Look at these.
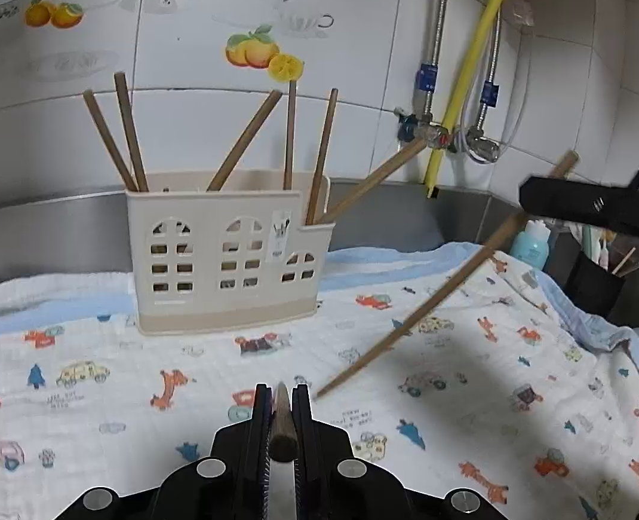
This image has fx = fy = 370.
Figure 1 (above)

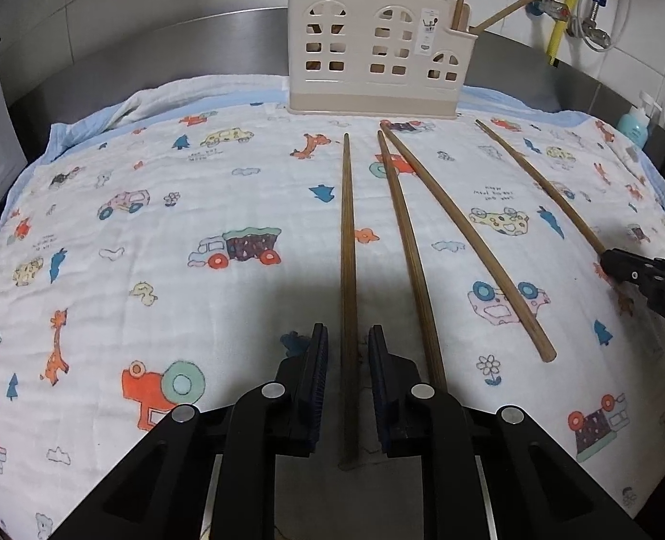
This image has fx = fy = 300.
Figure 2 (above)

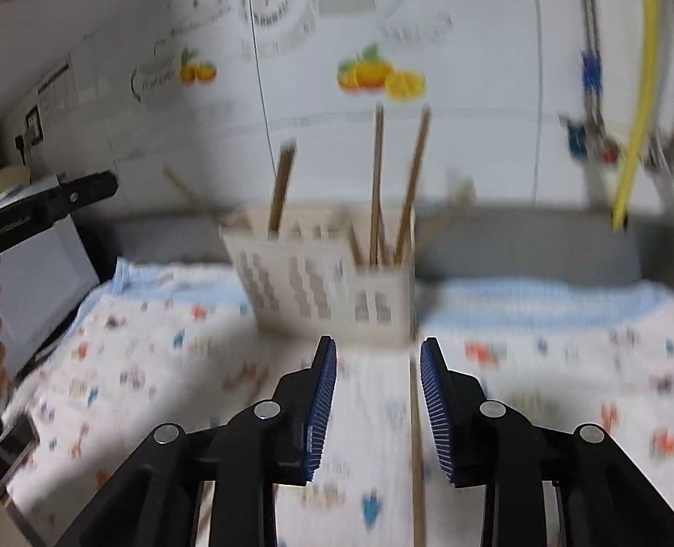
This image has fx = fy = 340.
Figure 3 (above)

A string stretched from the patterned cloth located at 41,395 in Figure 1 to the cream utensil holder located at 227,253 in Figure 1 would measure 8.2 inches.
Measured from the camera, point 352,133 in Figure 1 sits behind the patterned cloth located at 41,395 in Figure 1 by 10.7 inches.
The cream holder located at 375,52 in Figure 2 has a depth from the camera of 8.8 inches.
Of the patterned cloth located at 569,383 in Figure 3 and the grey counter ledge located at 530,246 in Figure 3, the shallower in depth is the patterned cloth.
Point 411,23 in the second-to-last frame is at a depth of 7.7 inches.
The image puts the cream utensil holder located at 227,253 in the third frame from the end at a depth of 12.4 inches.
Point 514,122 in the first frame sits 24.8 inches from the camera.
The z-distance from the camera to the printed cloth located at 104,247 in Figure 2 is 6.2 inches.
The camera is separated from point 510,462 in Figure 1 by 10.0 inches.
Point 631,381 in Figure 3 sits 9.6 inches from the camera.
